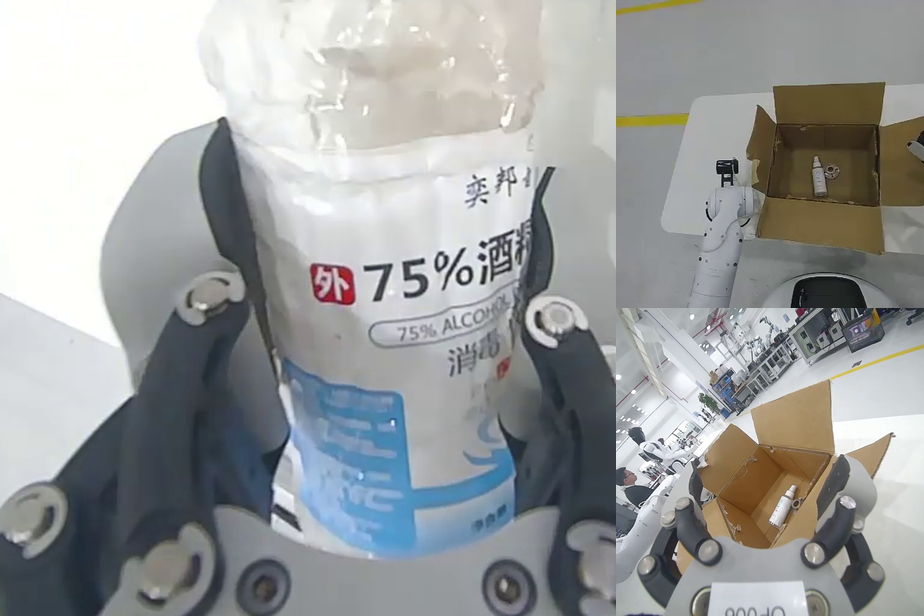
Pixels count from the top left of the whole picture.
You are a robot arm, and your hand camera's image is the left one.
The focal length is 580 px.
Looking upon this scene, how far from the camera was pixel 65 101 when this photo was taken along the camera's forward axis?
0.653ft

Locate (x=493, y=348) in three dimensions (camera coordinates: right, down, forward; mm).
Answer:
(34, 8, 107)

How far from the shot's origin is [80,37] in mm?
181

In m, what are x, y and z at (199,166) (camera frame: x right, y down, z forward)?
(-0.020, -0.026, 0.109)

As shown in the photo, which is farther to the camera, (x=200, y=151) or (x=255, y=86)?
(x=200, y=151)

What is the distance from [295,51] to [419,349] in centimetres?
5.4

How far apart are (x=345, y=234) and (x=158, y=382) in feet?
0.113

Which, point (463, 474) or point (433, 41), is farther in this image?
point (463, 474)

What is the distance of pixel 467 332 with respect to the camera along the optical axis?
0.337ft

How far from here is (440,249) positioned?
93mm

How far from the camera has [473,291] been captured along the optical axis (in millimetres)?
99

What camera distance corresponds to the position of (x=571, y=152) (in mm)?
131

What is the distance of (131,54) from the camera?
17.6cm

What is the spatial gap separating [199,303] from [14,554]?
37 mm

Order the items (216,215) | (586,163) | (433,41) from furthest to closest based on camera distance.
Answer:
(586,163)
(216,215)
(433,41)

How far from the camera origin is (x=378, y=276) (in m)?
0.096

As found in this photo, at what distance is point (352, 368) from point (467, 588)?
1.92 inches

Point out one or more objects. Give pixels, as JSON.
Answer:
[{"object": "clear bottle", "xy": [365, 84]}]
